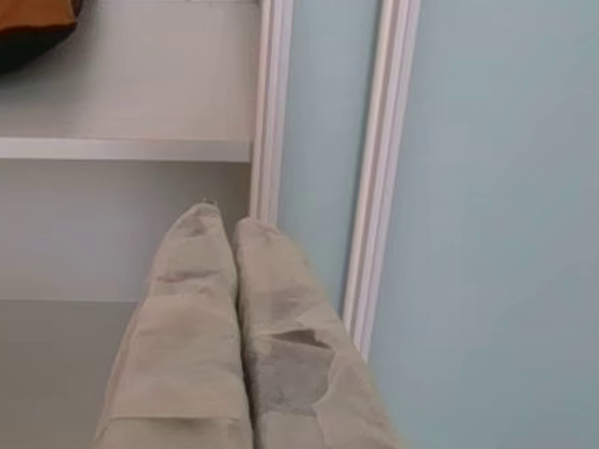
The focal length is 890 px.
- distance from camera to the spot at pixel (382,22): 0.585 m
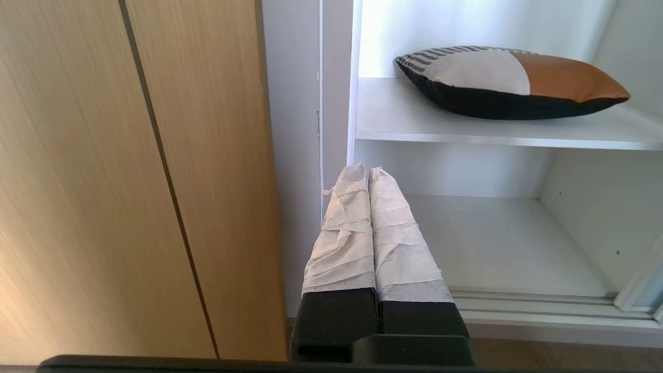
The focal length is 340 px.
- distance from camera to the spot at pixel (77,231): 0.685 m
